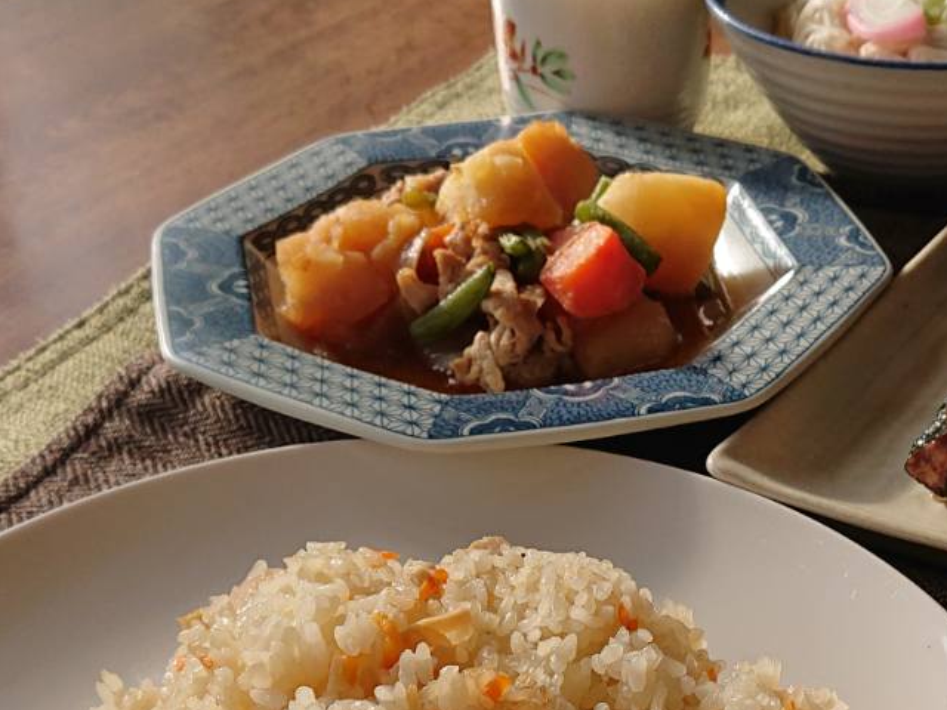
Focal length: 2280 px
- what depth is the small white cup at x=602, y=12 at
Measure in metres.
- The camera is 0.714 metres from the small white cup at x=602, y=12.
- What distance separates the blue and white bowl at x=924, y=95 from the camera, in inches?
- Roughly 26.8 inches.
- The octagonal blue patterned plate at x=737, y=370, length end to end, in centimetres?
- It's 20.2 centimetres long.
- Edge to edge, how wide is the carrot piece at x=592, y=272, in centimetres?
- I'd say 2.8 centimetres.
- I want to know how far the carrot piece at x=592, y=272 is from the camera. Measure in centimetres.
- Estimated at 62.9 centimetres.
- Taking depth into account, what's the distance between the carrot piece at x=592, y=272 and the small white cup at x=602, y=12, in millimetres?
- Estimated: 127 millimetres.
